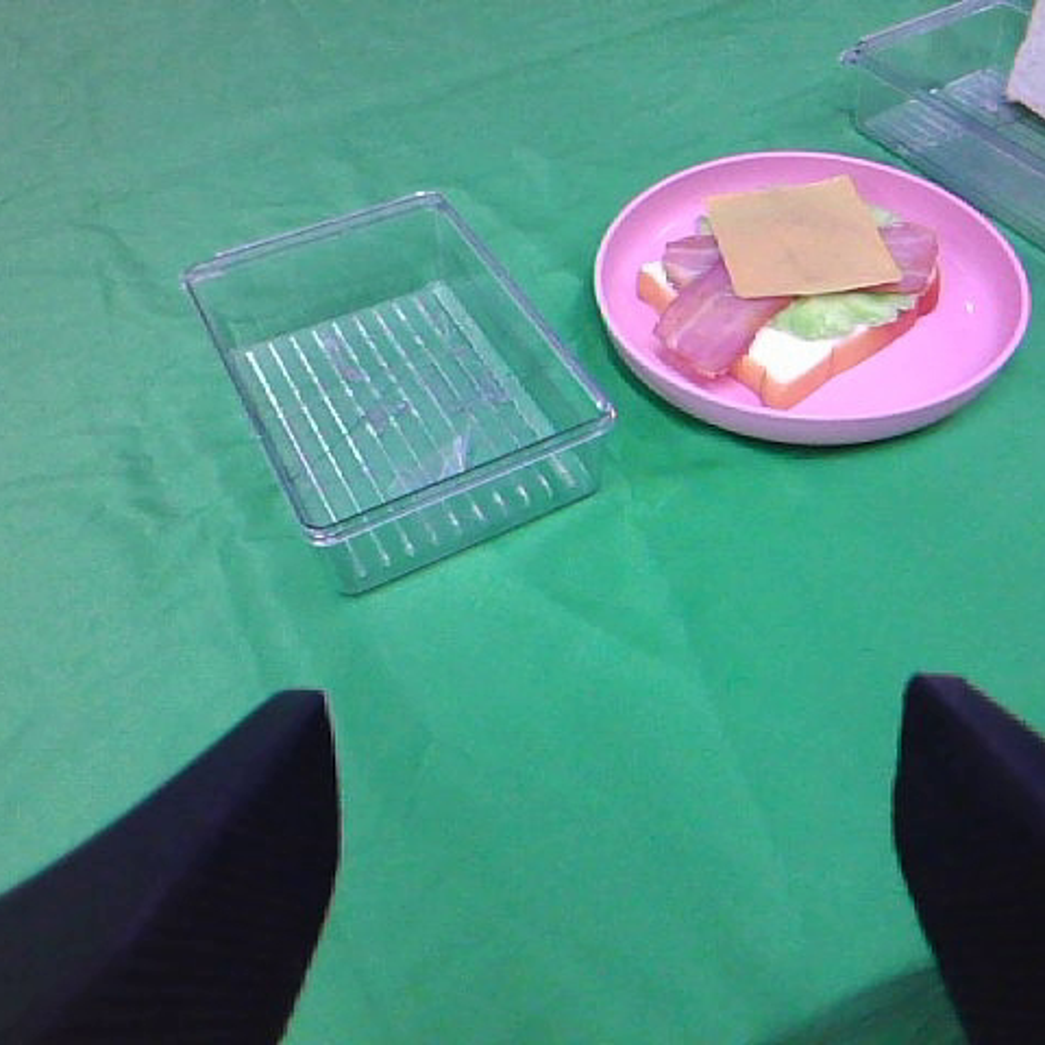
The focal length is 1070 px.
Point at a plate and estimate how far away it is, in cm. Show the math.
Pixel: (959, 347)
Endpoints: (597, 298), (1028, 298)
Size in the image = 1028 - 597 = 431 px
True size ~ 20.7 cm
Distance = focal length * true size / size in the image = 1070 * 20.7 / 431 = 51.4 cm
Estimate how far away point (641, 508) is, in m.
0.471
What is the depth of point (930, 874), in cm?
11.1
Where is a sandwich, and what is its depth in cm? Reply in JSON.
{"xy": [795, 281], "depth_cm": 52.1}
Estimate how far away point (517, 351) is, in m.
0.531
